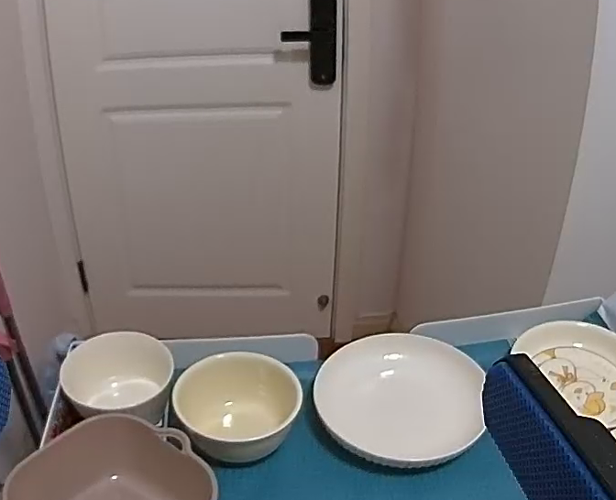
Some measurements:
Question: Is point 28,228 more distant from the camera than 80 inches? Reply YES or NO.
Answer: NO.

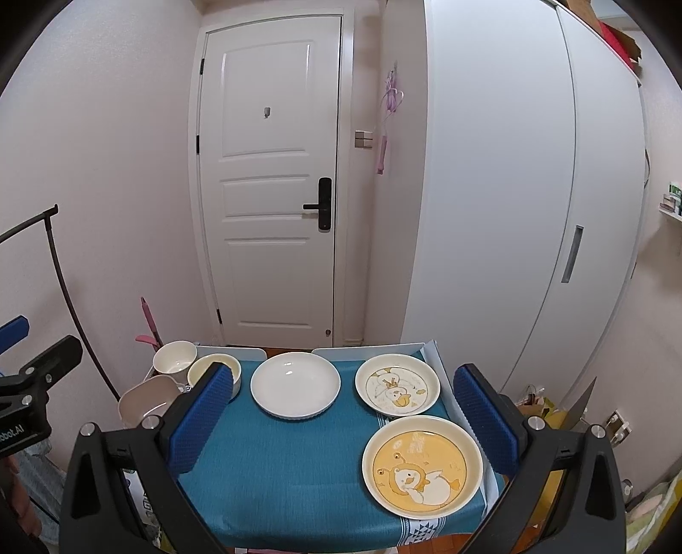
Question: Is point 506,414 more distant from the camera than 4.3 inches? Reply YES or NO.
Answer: NO.

